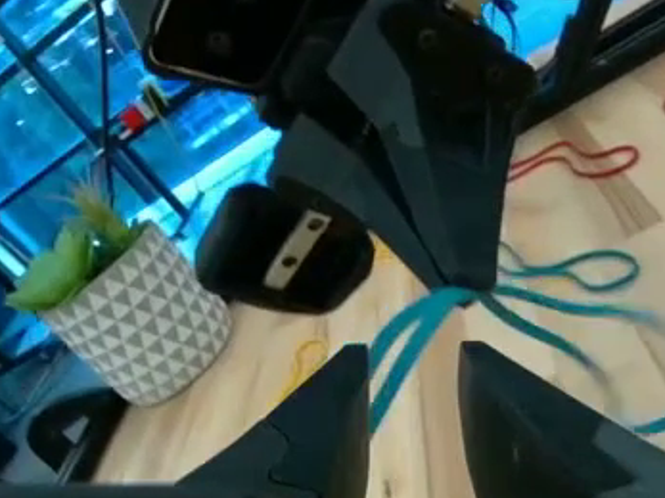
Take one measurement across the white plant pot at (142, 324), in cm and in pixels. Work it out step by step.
Physical size ≈ 12.3 cm
Edge pixels: (101, 273), (191, 380)
Apparent size = √((191 − 101)² + (380 − 273)²) = 140 px
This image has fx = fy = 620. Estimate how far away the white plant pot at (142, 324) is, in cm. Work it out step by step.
Depth = focal length × physical size / apparent size = 620 × 12.3 / 140 = 54.5 cm
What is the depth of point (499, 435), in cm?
8.3
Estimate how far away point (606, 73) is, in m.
0.536
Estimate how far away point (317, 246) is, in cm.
23.6
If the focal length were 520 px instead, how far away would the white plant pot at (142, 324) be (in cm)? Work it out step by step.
Depth = focal length × physical size / apparent size = 520 × 12.3 / 140 = 45.7 cm
